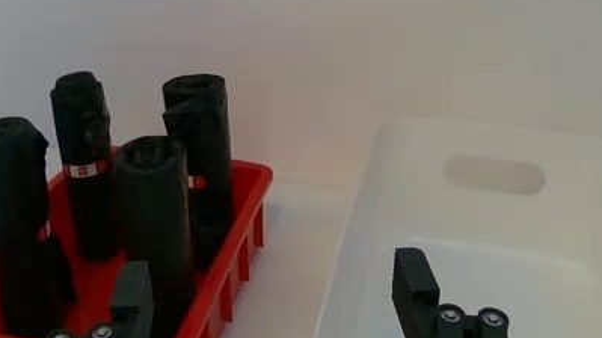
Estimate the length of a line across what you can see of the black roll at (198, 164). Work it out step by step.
Actual size ≈ 15.7 cm
Opposite edges: (193, 76), (205, 269)
Size in pixels = √((205 − 193)² + (269 − 76)²) = 193 px
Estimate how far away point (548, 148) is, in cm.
46.7
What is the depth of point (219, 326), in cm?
41.9
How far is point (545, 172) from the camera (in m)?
0.47
